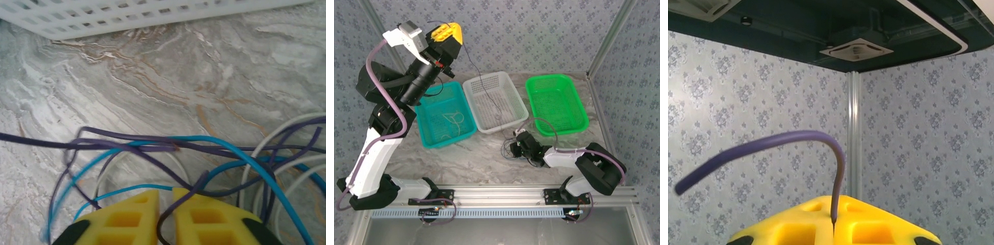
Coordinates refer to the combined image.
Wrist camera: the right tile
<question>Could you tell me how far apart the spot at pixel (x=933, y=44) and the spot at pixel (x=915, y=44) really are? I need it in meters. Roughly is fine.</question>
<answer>0.25 m</answer>
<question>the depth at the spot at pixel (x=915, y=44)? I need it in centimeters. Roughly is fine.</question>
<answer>372 cm</answer>
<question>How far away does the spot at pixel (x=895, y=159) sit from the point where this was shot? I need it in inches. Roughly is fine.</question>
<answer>34 in</answer>
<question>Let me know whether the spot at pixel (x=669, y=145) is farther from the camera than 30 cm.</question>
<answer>Yep</answer>
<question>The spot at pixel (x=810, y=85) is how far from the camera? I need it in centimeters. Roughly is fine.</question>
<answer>84 cm</answer>
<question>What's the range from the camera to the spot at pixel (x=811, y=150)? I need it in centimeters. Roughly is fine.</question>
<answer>84 cm</answer>
